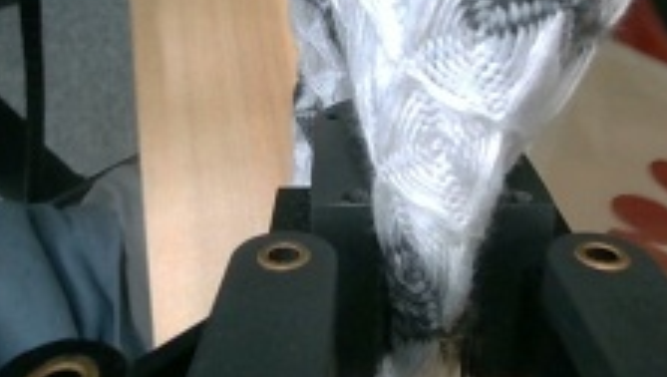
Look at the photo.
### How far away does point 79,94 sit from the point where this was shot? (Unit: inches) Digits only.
43.3

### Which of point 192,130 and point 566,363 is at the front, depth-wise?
point 566,363

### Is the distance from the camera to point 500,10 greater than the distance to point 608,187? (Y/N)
N

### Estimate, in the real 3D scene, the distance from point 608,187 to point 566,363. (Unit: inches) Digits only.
3.7

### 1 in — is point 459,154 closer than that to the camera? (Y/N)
N

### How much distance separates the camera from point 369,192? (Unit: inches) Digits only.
3.1

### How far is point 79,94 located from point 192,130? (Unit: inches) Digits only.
34.7

